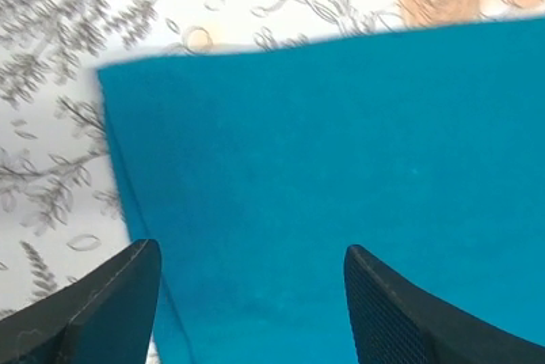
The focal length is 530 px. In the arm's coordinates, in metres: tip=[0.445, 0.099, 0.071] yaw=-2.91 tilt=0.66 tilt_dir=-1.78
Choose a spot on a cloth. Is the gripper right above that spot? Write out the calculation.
Cloth: at (511, 160)
Going straight down, the gripper lands at: (204, 198)
Error right in the image ≈ 0.140 m
Error up in the image ≈ 0.005 m
Image right, in the arm's axes = (cos(yaw), sin(yaw)) = (cos(-2.91), sin(-2.91)) = (-0.973, -0.230)
Image up, in the arm's axes = (-sin(yaw), cos(yaw)) = (0.230, -0.973)
Move = error right · image right + error up · image up = 0.140 · (-0.973, -0.230) + 0.005 · (0.230, -0.973) = (-0.135, -0.037) m
Target = tip + move = (0.445, 0.099) + (-0.135, -0.037) = (0.310, 0.062) m
Length of the move = √((-0.135)² + (-0.037)²) = 0.140 m
Lined up (within 0.02 m)? 0.140 ≥ 0.02, so no
